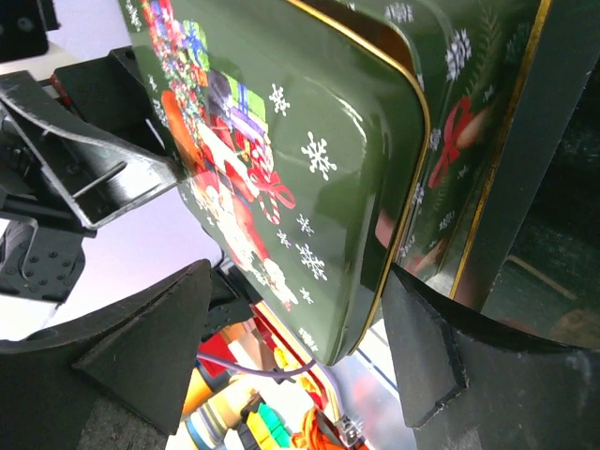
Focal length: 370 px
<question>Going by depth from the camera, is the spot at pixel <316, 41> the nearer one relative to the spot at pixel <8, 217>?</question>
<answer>Yes.</answer>
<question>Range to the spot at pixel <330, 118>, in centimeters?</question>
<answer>9.8</answer>
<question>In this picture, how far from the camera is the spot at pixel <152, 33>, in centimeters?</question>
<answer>16.6</answer>
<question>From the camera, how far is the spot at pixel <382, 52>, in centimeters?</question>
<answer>9.1</answer>
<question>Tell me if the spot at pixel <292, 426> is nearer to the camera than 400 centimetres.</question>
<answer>Yes.</answer>
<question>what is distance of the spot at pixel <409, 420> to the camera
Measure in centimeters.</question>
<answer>10.5</answer>
